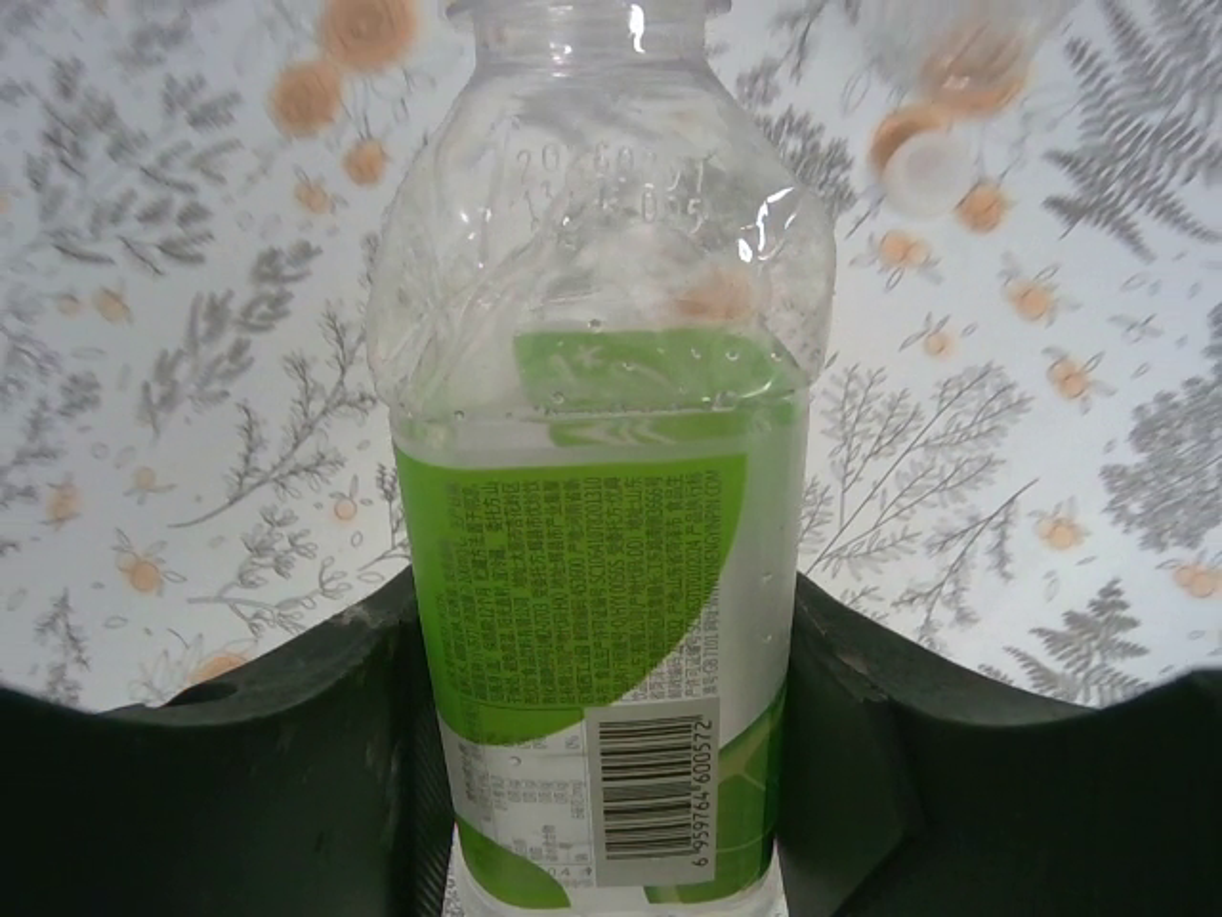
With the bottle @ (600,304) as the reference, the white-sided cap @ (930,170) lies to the right in the picture.
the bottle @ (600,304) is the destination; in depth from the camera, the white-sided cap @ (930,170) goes closer
